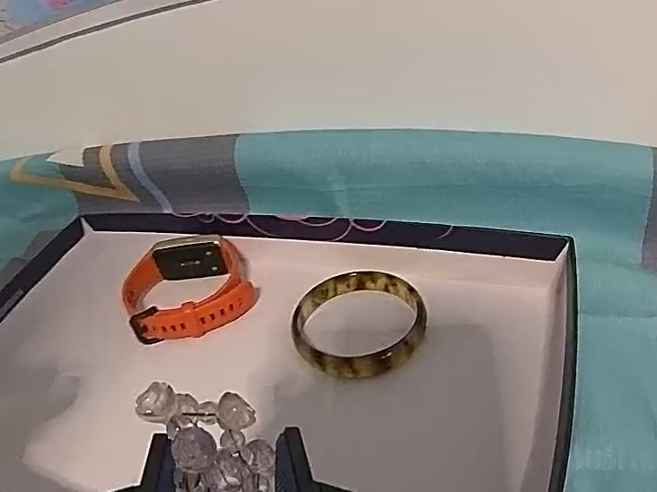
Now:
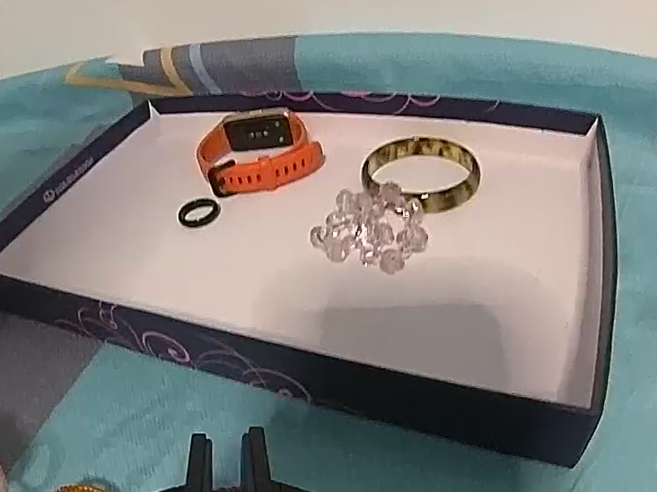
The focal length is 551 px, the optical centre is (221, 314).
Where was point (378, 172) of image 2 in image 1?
[311, 319]
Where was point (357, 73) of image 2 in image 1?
[304, 179]
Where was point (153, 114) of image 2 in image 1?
[87, 231]
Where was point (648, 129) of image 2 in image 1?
[630, 230]
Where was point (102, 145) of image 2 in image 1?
[33, 272]
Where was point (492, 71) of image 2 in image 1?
[452, 172]
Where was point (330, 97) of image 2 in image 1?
[266, 220]
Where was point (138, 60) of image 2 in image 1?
[78, 160]
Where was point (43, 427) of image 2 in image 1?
out of view
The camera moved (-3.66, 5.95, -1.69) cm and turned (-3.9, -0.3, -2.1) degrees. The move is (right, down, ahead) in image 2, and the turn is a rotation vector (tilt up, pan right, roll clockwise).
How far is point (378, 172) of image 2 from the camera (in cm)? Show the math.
In image 1: (311, 319)
Lens distortion: too large to triangulate
Depth by eye ≈ 27.8 cm
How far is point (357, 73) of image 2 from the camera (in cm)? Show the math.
In image 1: (304, 179)
Lens distortion: too large to triangulate
Depth by eye ≈ 34.1 cm
